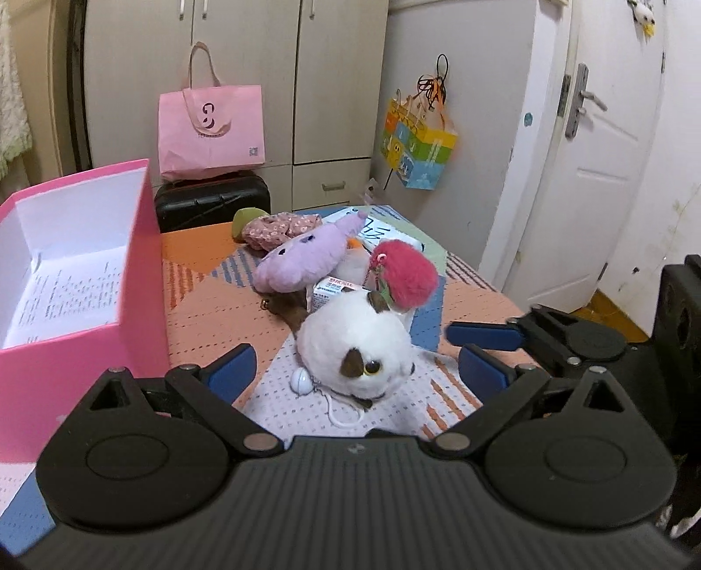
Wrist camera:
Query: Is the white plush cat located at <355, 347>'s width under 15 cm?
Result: yes
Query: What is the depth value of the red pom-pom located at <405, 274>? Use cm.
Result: 23.7 cm
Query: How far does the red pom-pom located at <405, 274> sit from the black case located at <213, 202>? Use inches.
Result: 29.9 in
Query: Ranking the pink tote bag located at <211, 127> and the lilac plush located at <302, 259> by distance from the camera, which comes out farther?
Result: the pink tote bag
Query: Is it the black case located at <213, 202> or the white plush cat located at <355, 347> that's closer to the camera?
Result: the white plush cat
